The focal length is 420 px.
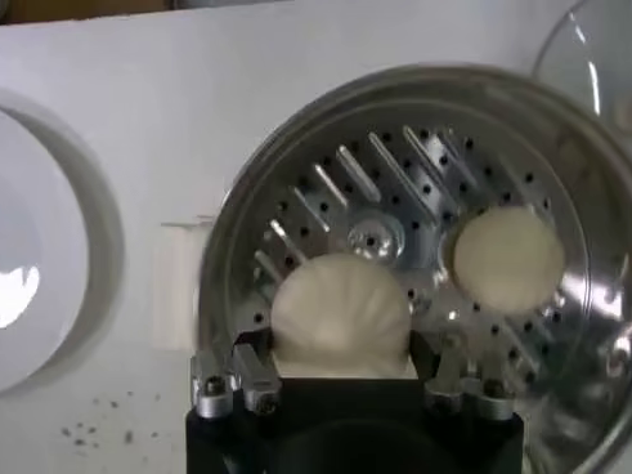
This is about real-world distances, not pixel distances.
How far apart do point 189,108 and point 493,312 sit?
35.6cm

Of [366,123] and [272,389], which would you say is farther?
[366,123]

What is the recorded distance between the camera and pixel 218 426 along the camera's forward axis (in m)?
0.138

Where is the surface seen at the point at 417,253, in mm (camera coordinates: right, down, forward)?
(77, 12, 321)

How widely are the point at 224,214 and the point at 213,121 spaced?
0.241m

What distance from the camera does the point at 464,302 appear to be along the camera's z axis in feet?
1.068

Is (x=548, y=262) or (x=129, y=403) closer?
(x=548, y=262)

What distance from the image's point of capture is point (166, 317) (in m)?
0.268

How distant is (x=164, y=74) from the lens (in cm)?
44.3

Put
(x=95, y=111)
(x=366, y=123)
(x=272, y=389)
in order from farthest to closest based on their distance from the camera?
1. (x=95, y=111)
2. (x=366, y=123)
3. (x=272, y=389)

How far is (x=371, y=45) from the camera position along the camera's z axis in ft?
1.472

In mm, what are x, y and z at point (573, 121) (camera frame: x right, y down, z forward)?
(153, -68, 248)

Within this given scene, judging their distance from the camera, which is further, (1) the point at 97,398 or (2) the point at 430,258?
(1) the point at 97,398

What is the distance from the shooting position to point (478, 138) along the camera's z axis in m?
0.314

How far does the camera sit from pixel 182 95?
446mm

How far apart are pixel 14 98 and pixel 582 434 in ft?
1.929

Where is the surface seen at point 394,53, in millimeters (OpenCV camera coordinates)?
(84, -196, 451)

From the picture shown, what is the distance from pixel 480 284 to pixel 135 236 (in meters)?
0.354

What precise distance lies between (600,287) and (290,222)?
23.9 centimetres

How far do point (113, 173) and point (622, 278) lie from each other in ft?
1.543

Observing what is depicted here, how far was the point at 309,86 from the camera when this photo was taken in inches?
17.73

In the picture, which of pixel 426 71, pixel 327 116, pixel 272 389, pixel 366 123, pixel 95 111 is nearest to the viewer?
pixel 272 389

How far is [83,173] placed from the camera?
450 millimetres
